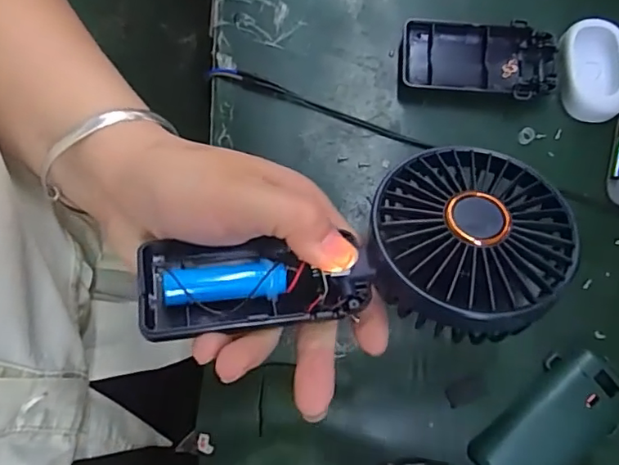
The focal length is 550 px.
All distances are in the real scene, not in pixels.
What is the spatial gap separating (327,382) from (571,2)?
315mm

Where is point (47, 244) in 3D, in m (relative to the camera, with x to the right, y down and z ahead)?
(-0.139, 0.006, 0.297)

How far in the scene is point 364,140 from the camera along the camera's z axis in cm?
33.2

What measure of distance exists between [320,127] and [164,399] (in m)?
0.271

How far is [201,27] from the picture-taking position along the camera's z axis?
3.677ft

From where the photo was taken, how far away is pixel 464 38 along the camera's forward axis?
33.7cm

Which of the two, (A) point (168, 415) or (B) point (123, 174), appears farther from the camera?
(A) point (168, 415)

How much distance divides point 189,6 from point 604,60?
0.971m

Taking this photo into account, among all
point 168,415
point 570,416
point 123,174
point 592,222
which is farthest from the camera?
point 168,415

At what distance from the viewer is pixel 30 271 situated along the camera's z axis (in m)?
0.258

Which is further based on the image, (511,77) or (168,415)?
(168,415)

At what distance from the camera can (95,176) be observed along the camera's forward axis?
253 mm

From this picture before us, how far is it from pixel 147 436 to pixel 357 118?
26.0cm

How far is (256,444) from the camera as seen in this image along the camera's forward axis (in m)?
0.298

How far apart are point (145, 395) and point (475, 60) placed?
36.3 cm

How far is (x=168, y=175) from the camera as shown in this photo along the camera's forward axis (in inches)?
8.98

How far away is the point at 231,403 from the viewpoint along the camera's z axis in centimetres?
30.0

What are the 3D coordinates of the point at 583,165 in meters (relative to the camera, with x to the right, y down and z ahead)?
(0.170, -0.041, 0.331)

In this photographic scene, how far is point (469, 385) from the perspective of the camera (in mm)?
314

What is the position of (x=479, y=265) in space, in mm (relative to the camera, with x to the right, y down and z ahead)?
(69, 13, 219)

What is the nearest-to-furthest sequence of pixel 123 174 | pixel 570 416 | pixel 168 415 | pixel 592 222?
pixel 123 174 → pixel 570 416 → pixel 592 222 → pixel 168 415

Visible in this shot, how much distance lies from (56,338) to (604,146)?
0.330 m
